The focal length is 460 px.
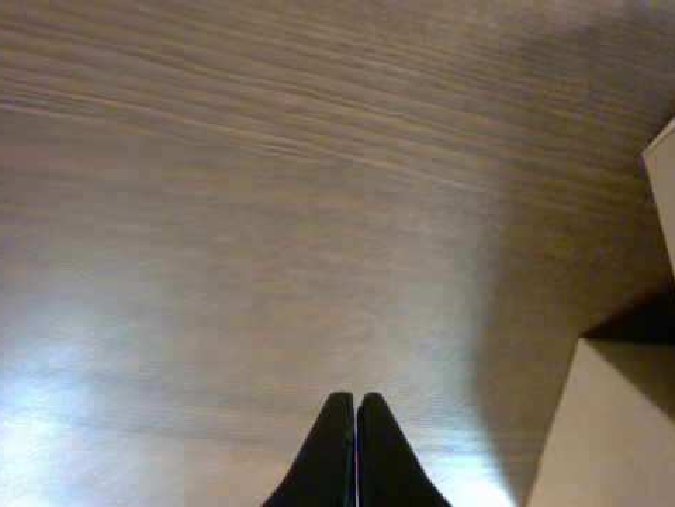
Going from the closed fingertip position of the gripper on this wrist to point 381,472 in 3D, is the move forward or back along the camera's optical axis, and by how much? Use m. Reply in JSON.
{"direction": "back", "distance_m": 0.033}

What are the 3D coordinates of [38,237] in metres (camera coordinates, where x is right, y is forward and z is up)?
(-0.141, 0.224, 0.008)

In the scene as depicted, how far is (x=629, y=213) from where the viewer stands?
0.225 m

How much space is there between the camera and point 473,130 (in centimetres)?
21.2

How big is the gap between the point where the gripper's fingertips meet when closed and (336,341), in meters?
0.150

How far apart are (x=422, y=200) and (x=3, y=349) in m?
0.226

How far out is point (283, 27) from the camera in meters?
0.198

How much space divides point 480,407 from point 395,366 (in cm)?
5.8

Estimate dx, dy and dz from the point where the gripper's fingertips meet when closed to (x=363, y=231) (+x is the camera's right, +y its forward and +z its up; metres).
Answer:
(0.008, 0.131, 0.045)

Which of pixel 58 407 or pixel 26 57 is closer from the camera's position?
pixel 26 57

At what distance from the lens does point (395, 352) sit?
0.247m

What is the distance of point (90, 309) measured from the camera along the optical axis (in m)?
0.236

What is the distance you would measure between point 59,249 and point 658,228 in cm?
30.2

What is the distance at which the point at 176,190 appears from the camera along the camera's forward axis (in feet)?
0.716

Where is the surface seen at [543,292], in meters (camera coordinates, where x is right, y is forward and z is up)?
(0.111, 0.238, -0.021)

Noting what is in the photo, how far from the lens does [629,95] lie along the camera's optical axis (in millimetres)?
208

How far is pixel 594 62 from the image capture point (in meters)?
0.203

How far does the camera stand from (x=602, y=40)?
20.0 centimetres

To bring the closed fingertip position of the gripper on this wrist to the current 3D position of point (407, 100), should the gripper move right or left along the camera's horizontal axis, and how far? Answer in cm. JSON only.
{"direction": "right", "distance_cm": 2.7}

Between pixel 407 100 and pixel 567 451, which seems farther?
pixel 567 451

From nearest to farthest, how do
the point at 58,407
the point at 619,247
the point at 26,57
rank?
1. the point at 26,57
2. the point at 619,247
3. the point at 58,407

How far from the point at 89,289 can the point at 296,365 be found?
11.0 centimetres

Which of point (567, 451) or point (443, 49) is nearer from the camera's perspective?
point (443, 49)

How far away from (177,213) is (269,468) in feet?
0.513

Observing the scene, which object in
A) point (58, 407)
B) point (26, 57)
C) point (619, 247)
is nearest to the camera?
point (26, 57)

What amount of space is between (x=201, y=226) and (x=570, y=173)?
0.597ft

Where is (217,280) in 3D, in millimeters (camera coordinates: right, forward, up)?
(-60, 233, -14)
